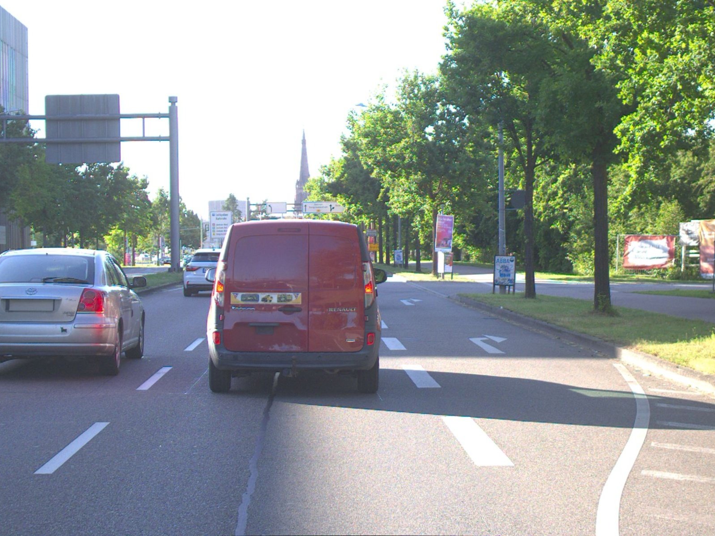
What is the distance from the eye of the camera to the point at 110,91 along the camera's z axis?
66.9 meters

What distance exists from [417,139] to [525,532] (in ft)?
193

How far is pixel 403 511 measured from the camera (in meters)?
8.82

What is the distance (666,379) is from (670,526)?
939 centimetres

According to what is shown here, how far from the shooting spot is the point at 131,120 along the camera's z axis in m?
67.0

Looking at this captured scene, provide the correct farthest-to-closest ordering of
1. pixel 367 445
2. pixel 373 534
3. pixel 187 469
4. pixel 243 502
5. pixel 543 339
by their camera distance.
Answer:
pixel 543 339, pixel 367 445, pixel 187 469, pixel 243 502, pixel 373 534

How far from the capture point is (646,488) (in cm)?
975

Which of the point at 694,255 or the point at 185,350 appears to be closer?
the point at 185,350

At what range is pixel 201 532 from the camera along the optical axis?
26.6ft

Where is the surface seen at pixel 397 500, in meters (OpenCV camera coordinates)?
(0.24, 1.38, 9.13)

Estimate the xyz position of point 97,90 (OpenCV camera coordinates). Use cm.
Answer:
(-1142, -774, 6698)

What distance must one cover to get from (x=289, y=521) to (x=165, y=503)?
93 cm

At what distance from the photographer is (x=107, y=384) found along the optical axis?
16.4m

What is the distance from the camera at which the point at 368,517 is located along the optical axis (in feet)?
28.3

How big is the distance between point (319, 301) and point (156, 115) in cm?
5321

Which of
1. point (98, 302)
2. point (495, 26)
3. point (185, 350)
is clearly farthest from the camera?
point (495, 26)

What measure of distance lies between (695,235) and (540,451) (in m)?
57.4

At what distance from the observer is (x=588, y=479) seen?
10.1 metres

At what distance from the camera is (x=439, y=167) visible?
219 feet

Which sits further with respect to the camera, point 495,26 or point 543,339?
point 495,26

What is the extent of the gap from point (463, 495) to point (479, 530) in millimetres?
1127

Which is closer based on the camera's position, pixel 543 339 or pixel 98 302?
pixel 98 302

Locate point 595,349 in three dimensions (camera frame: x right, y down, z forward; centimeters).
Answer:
(348, 118, 2249)
